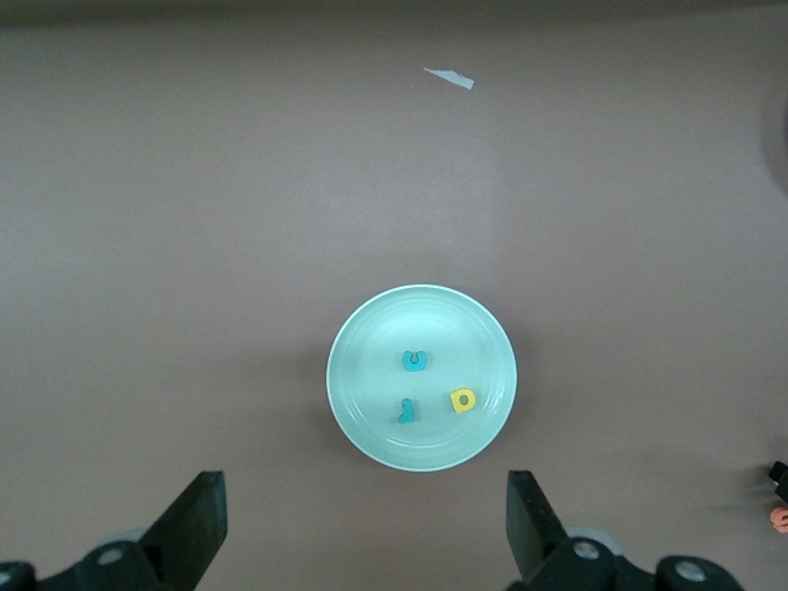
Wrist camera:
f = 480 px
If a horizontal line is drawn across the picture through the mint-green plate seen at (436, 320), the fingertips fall below it.
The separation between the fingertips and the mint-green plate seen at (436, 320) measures 35.3 cm.
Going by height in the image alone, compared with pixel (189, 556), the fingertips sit higher.
